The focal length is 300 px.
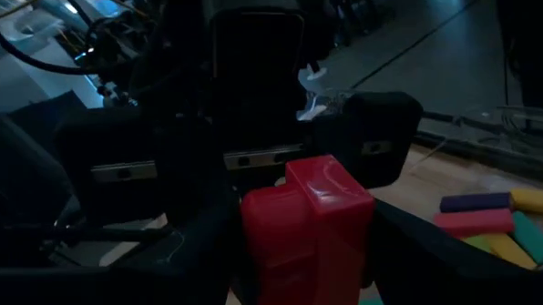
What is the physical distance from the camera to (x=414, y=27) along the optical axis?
3.679m

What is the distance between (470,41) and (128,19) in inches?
129.14

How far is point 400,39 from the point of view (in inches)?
141.85

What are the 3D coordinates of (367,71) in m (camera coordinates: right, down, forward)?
(1.072, -0.902, 3.292)

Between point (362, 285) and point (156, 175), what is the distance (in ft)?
0.334

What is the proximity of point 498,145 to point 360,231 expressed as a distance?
0.437 metres

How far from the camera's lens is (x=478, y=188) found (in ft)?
1.293

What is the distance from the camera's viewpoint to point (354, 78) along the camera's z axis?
3.299 meters

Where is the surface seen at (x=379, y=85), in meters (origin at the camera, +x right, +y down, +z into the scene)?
(1.086, -0.676, 2.968)

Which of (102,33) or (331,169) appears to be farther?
(102,33)

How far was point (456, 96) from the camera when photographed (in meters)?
2.156

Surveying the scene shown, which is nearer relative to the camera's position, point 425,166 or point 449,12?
point 425,166

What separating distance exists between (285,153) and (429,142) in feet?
1.420

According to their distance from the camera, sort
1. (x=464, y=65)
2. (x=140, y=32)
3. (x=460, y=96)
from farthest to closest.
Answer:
(x=464, y=65) > (x=460, y=96) > (x=140, y=32)

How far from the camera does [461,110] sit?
6.551 ft

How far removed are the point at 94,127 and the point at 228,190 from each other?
65 millimetres

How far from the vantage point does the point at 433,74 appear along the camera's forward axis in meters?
2.619

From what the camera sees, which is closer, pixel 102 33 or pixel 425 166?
pixel 102 33

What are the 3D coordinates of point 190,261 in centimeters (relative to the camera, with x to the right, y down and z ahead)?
(-1.7, 2.2, 6.0)

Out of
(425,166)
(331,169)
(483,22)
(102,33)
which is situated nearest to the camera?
(331,169)

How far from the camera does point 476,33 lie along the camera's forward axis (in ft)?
9.351

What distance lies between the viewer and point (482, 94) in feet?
6.681

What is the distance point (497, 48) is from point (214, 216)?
312.7 cm
